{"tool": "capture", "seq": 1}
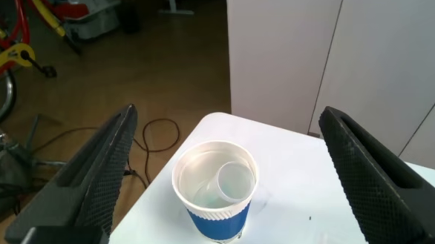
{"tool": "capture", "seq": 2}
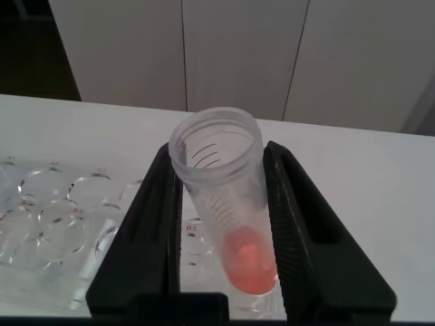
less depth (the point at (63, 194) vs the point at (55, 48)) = The point at (63, 194)
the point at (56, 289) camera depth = 0.20 metres
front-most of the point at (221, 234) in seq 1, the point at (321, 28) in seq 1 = The point at (221, 234) in seq 1
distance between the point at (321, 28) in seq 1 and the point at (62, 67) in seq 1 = 2.36 metres
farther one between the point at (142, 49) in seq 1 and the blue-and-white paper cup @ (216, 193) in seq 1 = The point at (142, 49) in seq 1
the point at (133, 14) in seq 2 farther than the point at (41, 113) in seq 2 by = 0.56 metres
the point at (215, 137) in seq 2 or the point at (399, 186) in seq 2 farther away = The point at (399, 186) in seq 2
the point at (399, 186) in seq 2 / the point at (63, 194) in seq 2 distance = 0.29 metres
